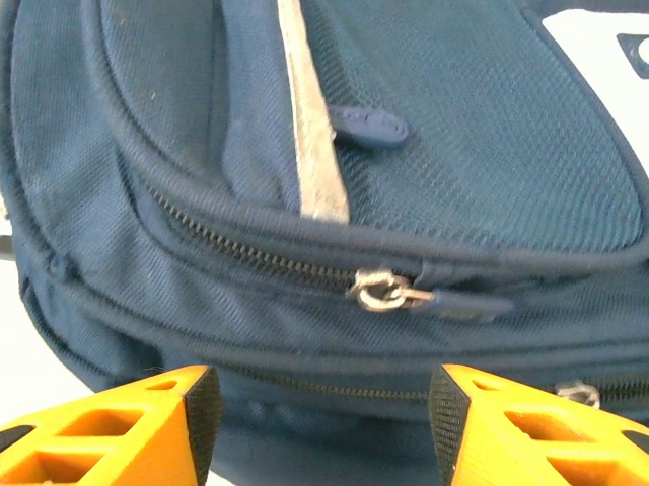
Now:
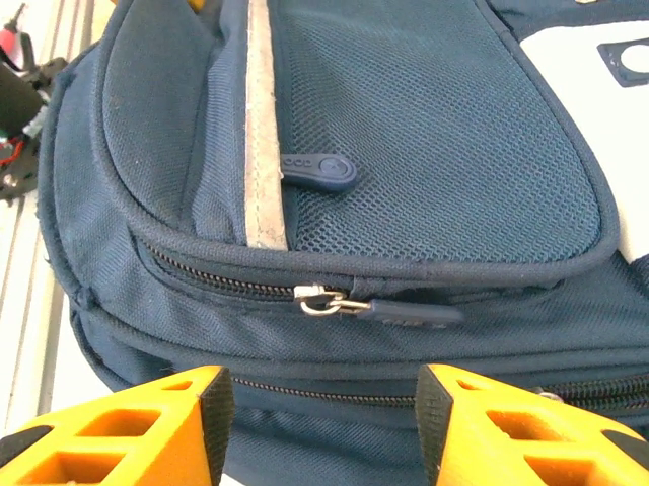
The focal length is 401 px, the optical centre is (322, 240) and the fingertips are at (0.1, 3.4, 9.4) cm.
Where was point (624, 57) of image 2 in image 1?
[640, 49]
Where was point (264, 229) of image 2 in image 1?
[322, 196]
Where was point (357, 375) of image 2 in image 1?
[395, 370]
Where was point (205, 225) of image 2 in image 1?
[246, 186]
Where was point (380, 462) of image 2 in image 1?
[391, 458]
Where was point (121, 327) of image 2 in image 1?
[110, 307]
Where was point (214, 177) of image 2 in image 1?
[249, 126]
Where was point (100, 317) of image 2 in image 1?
[83, 293]
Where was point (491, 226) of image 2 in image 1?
[543, 209]
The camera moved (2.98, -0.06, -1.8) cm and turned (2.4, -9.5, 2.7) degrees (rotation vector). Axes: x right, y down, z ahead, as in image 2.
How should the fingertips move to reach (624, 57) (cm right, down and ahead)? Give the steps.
Match in image 1: (640, 49)
Lens distortion: small
Corrected for the turn = (640, 49) rotated by (-2.4, 9.5, -2.7) degrees = (746, 22)
Shift in x = 746 - 624 = 122 px
Pixels from centre = 746 - 322 = 424 px
Depth = (focal length * move right - pixels from centre * move ahead) / shift = (401 * 2.98 - 424 * (-1.8)) / 122 = (1194.98 - (-763.2)) / 122 = 1958.18 / 122 = 16.1 cm
Right of the camera ≈ 12.3 cm
Down from the camera ≈ -7.4 cm
From the fingertips = (right, down, depth) - fingertips = (12.3, -7.4, 16.1) - (0.1, 3.4, 9.4) = (12.2, -10.8, 6.7) cm
Would closing now pinch that exact spot? no
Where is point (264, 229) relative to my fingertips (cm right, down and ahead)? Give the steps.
Match in image 1: (322, 196)
Lens distortion: small
Corrected for the turn = (322, 196) rotated by (-2.4, 9.5, -2.7) degrees = (387, 211)
Shift in x = 387 - 264 = 123 px
Pixels from centre = 387 - 322 = 65 px
Depth = (focal length * move right - pixels from centre * move ahead) / shift = (401 * 2.98 - 65 * (-1.8)) / 123 = (1194.98 - (-117)) / 123 = 1311.98 / 123 = 10.7 cm
Right of the camera = (x - centre x) * depth / focal length = (264 - 322) * 10.7 / 401 = -1.5 cm
Down from the camera = (y - centre y) * depth / focal length = (229 - 240) * 10.7 / 401 = -0.3 cm
From the fingertips = (right, down, depth) - fingertips = (-1.5, -0.3, 10.7) - (0.1, 3.4, 9.4) = (-1.6, -3.7, 1.3) cm
Would closing now pinch that exact spot? no
